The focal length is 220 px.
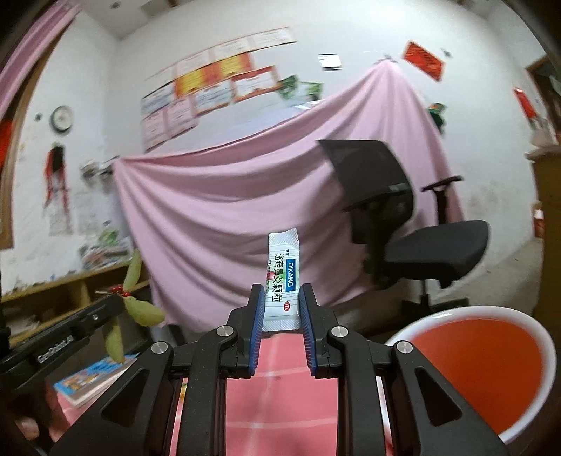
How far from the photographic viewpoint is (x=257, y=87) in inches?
40.86

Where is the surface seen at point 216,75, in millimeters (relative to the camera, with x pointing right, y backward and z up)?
(-388, -1053, 1011)

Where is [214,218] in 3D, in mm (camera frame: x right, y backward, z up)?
(-313, -1021, 80)

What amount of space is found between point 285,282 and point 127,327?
1.473 meters

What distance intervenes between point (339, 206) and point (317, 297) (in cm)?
44.7

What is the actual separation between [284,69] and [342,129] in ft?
1.759

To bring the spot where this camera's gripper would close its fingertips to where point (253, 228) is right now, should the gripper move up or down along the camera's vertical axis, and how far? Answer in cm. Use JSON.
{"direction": "up", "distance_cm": 6.2}

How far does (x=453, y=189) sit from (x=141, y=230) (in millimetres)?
1715

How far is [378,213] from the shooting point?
551 millimetres

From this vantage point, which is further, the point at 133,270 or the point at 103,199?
the point at 103,199

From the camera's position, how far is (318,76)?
3.282 feet

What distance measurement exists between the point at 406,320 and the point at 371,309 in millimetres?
218

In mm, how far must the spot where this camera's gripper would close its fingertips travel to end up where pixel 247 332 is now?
51

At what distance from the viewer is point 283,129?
3.227 feet

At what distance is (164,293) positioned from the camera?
1002 mm

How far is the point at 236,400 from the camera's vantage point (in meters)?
0.205

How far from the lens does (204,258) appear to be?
102.2 cm

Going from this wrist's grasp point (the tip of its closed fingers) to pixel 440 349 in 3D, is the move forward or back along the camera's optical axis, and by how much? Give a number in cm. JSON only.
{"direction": "forward", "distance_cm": 11.5}

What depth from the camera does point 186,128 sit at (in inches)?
42.82

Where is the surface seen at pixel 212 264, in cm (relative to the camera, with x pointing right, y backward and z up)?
(-32.3, -102.1, -14.7)

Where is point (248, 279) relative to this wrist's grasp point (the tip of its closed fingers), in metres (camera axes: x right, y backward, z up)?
(-0.143, -0.885, -0.179)

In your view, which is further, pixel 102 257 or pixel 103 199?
pixel 103 199

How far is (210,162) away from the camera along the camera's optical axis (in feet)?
3.388

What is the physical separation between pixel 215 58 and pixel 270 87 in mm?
512

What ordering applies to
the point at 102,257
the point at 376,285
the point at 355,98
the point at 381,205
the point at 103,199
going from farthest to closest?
the point at 103,199 > the point at 355,98 > the point at 102,257 > the point at 376,285 > the point at 381,205

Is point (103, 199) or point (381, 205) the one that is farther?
point (103, 199)

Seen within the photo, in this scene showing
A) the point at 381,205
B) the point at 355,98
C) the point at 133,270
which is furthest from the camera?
the point at 355,98
